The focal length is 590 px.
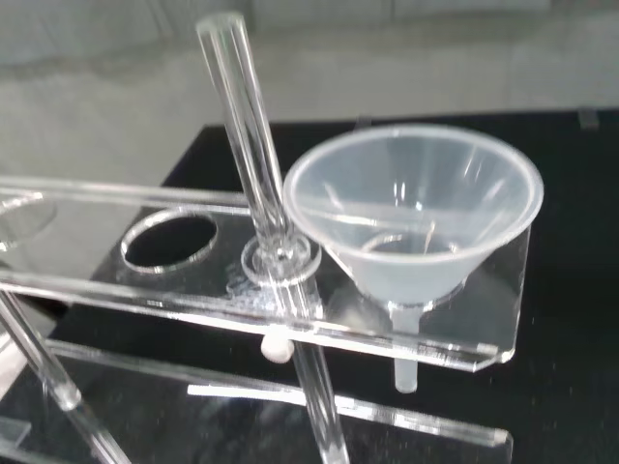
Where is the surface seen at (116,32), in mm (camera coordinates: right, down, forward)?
(-360, -370, 1097)

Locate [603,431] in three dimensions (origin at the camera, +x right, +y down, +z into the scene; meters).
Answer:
(0.178, 0.122, 0.364)

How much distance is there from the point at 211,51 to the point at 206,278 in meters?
0.098

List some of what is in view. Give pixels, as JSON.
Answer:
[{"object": "clear plastic funnel", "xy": [414, 214]}, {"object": "transparent funnel stand", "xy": [455, 343]}]

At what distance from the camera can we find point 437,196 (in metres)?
0.234

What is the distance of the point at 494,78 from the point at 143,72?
2.215ft

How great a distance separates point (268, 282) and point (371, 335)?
0.050 m

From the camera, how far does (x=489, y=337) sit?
201 millimetres

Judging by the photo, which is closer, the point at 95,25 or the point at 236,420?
the point at 236,420

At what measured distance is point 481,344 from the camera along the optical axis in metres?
0.200

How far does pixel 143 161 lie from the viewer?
1.363 meters

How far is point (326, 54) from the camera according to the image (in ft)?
3.691

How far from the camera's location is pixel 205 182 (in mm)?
676

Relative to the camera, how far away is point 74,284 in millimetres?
260

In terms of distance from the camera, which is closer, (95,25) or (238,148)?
(238,148)

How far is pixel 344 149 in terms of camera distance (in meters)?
0.237

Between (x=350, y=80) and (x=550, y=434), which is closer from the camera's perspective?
(x=550, y=434)

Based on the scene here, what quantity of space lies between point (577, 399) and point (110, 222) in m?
0.307
